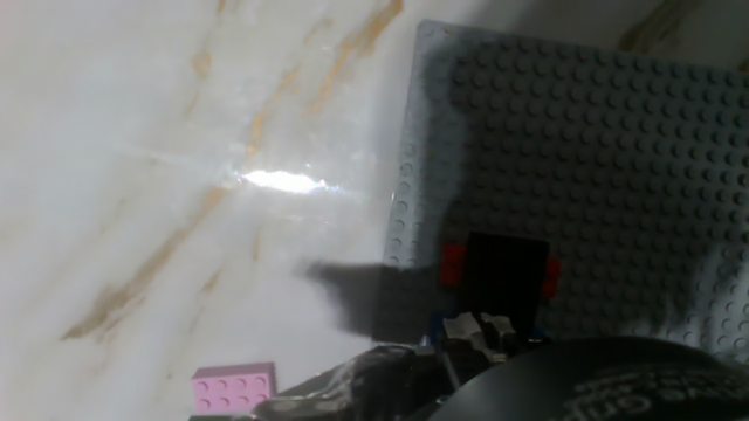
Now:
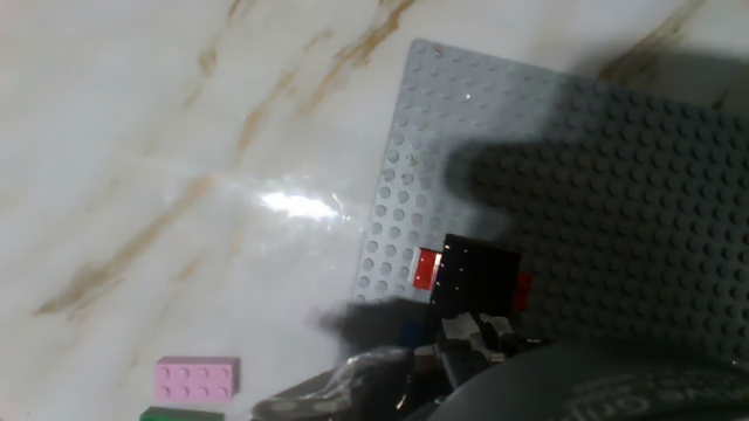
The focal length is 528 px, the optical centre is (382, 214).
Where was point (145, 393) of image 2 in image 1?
[185, 404]
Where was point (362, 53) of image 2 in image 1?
[367, 41]
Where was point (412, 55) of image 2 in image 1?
[420, 39]
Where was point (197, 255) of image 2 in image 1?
[217, 267]
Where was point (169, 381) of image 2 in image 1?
[208, 394]
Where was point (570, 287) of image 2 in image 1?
[597, 266]
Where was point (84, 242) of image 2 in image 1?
[101, 264]
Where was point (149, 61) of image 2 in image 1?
[140, 69]
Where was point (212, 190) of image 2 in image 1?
[225, 200]
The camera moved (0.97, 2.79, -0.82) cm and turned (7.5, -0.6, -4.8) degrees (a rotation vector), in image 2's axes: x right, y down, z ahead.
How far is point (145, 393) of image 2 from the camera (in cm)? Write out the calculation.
In image 1: (185, 404)
Lens distortion: small
With the camera's turn undone = (185, 404) rotated by (-7.5, 0.6, 4.8) degrees = (161, 467)
Disparity in y = 467 - 393 = 74 px
Pixels from centre = 467 - 214 = 253 px
Depth = (focal length · move down - pixels from centre · move ahead) / disparity = (528 · 2.79 - 253 · (-0.82)) / 74 = (1473.12 - (-207.46)) / 74 = 1680.58 / 74 = 22.7 cm
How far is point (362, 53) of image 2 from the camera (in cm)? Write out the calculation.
In image 1: (367, 41)
Lens distortion: small
With the camera's turn undone = (367, 41) rotated by (-7.5, 0.6, 4.8) degrees = (384, 114)
Disparity in y = 114 - 53 = 61 px
Pixels from centre = 114 - 214 = -100 px
Depth = (focal length · move down - pixels from centre · move ahead) / disparity = (528 · 2.79 - (-100) · (-0.82)) / 61 = (1473.12 - 82) / 61 = 1391.12 / 61 = 22.8 cm
